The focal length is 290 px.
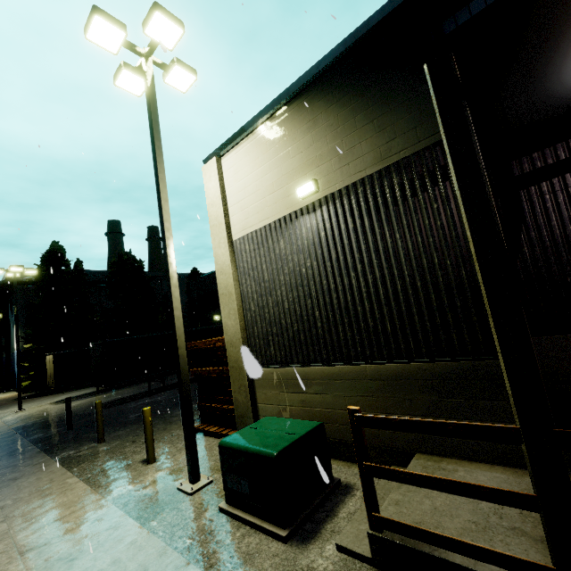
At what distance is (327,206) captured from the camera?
5.96 m

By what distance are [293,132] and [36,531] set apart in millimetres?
8928

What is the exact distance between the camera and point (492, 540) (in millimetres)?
2924

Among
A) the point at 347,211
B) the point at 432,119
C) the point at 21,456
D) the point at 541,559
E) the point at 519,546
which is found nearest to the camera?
the point at 541,559

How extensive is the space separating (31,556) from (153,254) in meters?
61.8

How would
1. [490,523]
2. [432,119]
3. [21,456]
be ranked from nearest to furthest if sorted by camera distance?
[490,523] < [432,119] < [21,456]

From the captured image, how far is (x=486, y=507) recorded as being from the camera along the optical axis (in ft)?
11.1

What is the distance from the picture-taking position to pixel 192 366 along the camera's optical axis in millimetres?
9617

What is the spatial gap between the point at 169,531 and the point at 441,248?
6247 millimetres

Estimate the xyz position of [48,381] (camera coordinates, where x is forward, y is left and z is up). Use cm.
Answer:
(2094, 1737, -703)

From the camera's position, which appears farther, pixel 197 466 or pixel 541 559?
pixel 197 466

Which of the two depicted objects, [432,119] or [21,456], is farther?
[21,456]

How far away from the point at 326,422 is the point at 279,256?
3.80 m

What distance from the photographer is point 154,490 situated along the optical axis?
584 cm

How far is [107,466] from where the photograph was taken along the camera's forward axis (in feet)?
24.6

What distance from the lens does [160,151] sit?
21.9ft

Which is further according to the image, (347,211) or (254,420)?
(254,420)

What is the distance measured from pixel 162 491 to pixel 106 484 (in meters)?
1.77

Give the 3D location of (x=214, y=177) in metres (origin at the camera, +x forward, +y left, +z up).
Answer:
(8.15, 2.02, 3.07)

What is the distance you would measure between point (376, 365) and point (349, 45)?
20.1ft

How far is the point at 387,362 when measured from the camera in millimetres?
5113

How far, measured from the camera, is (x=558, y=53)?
122 inches

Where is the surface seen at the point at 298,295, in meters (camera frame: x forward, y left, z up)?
(6.47, -0.29, -0.23)
